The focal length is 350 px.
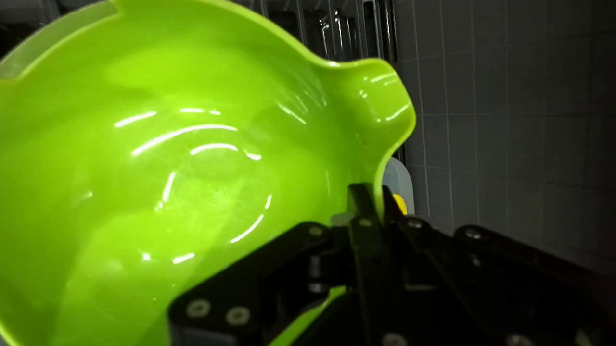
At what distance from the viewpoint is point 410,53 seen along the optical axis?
0.605m

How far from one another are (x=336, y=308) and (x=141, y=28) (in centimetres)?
15.1

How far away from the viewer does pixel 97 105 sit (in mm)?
192

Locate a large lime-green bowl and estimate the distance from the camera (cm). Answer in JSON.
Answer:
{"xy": [192, 158], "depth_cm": 22.6}

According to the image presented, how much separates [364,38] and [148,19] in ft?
1.555

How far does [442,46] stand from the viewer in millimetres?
561

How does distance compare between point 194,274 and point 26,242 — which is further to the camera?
point 194,274

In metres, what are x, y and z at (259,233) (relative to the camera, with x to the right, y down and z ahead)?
(-0.032, 0.040, 0.233)

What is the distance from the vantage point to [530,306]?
0.333ft

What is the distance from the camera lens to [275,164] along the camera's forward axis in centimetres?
23.0

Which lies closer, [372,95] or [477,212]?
[372,95]

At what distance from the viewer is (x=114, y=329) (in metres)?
0.195

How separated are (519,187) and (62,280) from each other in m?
0.572

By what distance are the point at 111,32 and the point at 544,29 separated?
50.4 cm

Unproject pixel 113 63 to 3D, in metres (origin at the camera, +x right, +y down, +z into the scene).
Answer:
(-0.097, -0.055, 0.176)

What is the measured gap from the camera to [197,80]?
20.1cm

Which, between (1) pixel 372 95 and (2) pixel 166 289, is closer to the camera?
(1) pixel 372 95

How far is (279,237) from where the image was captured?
116mm
